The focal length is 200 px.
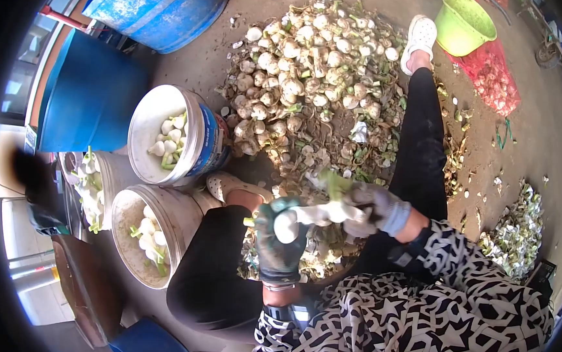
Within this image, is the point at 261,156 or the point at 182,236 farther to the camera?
the point at 261,156

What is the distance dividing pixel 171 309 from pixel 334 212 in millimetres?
378

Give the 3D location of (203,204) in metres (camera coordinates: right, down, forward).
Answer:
(-0.261, 0.096, 0.637)

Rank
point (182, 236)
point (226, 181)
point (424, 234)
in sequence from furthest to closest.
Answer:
point (226, 181) > point (182, 236) > point (424, 234)

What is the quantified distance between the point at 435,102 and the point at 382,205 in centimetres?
41.6

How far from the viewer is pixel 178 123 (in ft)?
1.99

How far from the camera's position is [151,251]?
495 millimetres

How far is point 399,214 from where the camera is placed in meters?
0.29

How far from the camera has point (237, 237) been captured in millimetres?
531

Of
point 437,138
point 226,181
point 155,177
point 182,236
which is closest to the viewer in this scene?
point 437,138

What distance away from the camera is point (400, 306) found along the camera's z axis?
7.72 inches

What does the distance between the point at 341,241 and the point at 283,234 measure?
37.0 cm

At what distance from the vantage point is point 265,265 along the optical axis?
305 millimetres

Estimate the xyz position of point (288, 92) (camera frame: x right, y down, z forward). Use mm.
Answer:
(18, -245, 554)

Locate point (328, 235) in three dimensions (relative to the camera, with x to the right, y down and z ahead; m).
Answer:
(0.142, 0.179, 0.572)

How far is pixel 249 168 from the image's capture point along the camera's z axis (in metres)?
0.71

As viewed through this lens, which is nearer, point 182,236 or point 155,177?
point 182,236

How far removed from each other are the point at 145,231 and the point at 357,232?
1.992 feet

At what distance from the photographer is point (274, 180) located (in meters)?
0.71

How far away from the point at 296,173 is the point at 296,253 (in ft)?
1.24

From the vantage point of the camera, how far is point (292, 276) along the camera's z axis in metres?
0.32

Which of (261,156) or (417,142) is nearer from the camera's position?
(417,142)

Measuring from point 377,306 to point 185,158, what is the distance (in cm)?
49.9
